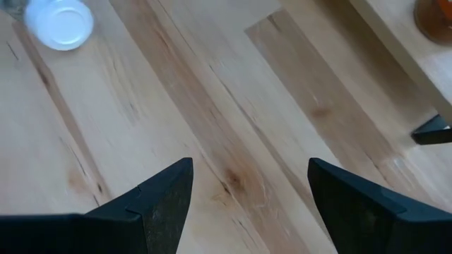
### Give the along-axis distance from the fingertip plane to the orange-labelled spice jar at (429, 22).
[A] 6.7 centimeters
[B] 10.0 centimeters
[A]

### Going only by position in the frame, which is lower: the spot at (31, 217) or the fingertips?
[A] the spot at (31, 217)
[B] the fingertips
[A]

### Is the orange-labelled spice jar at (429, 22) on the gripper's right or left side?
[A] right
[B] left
[A]

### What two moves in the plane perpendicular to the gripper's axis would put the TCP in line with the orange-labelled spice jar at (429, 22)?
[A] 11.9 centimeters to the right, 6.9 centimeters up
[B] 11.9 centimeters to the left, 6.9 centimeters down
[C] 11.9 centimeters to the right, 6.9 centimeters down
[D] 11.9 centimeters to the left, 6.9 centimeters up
[A]

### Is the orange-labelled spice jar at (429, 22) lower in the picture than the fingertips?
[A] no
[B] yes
[A]

